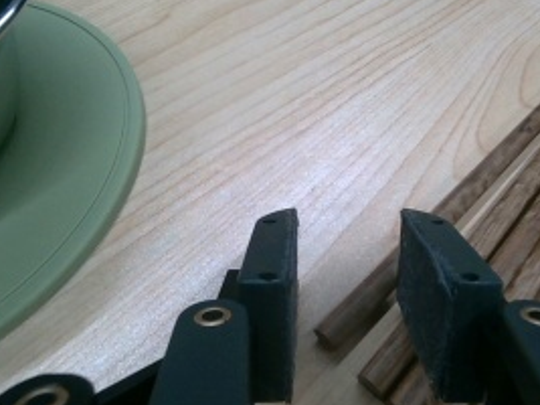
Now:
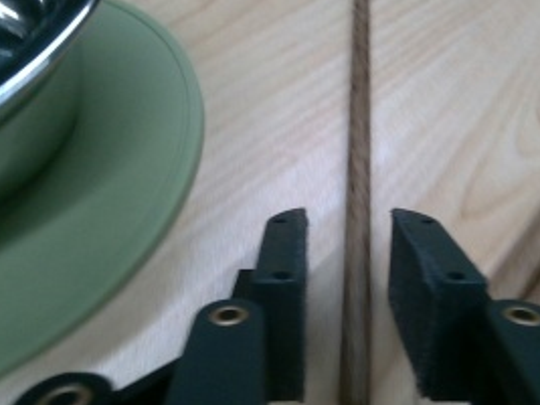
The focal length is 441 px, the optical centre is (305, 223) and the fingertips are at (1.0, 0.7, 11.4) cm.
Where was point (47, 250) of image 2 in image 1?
out of view
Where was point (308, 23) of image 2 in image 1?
[259, 42]
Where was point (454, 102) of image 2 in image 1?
[395, 124]
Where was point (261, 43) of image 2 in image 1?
[210, 61]
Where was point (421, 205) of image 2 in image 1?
[352, 226]
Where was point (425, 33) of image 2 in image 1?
[374, 55]
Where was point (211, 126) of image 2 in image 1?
[151, 142]
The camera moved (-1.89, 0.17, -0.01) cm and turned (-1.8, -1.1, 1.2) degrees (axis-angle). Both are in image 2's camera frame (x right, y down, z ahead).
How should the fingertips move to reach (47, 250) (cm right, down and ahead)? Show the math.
Match in image 1: out of view, so can't triangulate
Depth by eye ≈ 11.8 cm
Right of the camera = (x − centre x) × depth ÷ focal length = (47 − 305) × 11.8 ÷ 441 = -6.9 cm
Down from the camera = (y − centre y) × depth ÷ focal length = (250 − 223) × 11.8 ÷ 441 = 0.7 cm
From the fingertips = (right, down, depth) − fingertips = (-6.9, 0.7, 11.8) − (1.0, 0.7, 11.4) = (-7.9, 0.0, 0.4) cm
Would the fingertips close on that exact spot? no
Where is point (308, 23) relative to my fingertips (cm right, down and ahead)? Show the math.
Match in image 1: (259, 42)
Lens distortion: small
Corrected for the turn = (259, 42) rotated by (1.8, 1.1, -1.2) degrees = (263, 27)
Shift in x = 263 − 308 = -45 px
Pixels from centre = 263 − 305 = -42 px
Depth = (focal length × move right − pixels from centre × move ahead) ÷ shift = (441 × (-1.89) − (-42) × (-0.01)) ÷ (-45) = (-833.49 − 0.42) ÷ (-45) = -833.91 ÷ (-45) = 18.5 cm
Right of the camera = (x − centre x) × depth ÷ focal length = (308 − 305) × 18.5 ÷ 441 = 0.1 cm
Down from the camera = (y − centre y) × depth ÷ focal length = (23 − 223) × 18.5 ÷ 441 = -8.4 cm
From the fingertips = (right, down, depth) − fingertips = (0.1, -8.4, 18.5) − (1.0, 0.7, 11.4) = (-0.9, -9.1, 7.1) cm
Would the fingertips close on that exact spot? no
